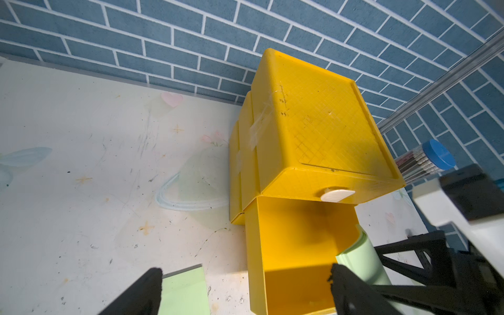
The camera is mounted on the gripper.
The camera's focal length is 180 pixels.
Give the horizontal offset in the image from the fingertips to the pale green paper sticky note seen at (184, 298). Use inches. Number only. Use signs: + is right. -3.9
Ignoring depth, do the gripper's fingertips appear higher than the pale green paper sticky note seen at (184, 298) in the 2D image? yes
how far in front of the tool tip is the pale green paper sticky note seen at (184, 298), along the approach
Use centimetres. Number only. 10.2
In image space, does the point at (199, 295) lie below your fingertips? yes
